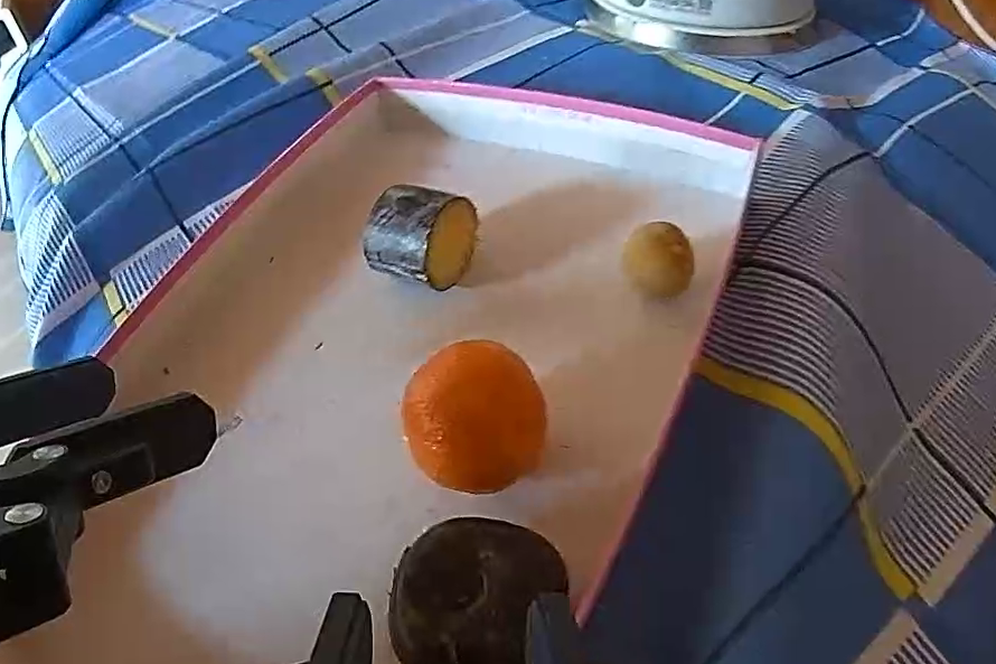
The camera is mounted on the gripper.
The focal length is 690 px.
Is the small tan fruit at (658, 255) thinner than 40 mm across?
Yep.
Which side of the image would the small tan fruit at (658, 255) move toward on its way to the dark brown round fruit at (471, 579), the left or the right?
Left.
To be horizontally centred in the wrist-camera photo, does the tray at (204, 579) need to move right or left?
Right.
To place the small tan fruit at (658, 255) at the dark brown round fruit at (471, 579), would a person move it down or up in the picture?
Down.
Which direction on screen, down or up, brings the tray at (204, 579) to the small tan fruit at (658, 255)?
Up.
